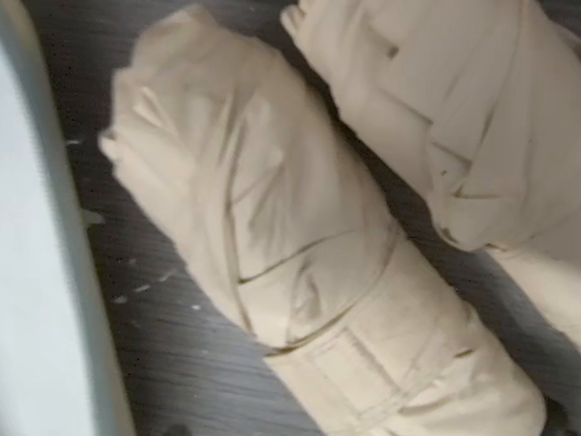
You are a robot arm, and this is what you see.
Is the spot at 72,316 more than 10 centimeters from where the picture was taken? yes
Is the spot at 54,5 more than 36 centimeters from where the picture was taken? no
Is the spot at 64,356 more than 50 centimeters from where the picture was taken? no
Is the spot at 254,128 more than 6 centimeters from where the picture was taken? yes
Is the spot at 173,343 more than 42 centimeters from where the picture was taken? no
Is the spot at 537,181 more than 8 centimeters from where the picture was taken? yes
